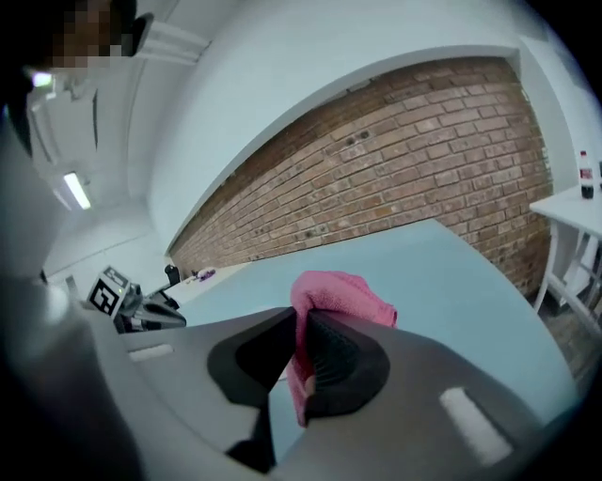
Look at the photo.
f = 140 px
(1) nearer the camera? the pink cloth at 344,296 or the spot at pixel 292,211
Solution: The pink cloth at 344,296
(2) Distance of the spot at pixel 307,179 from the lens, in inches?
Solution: 27 in
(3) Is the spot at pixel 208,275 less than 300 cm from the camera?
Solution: Yep
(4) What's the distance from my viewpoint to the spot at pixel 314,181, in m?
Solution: 0.68 m
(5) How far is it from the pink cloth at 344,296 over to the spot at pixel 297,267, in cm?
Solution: 51 cm
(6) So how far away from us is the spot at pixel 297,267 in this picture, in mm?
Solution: 599 mm
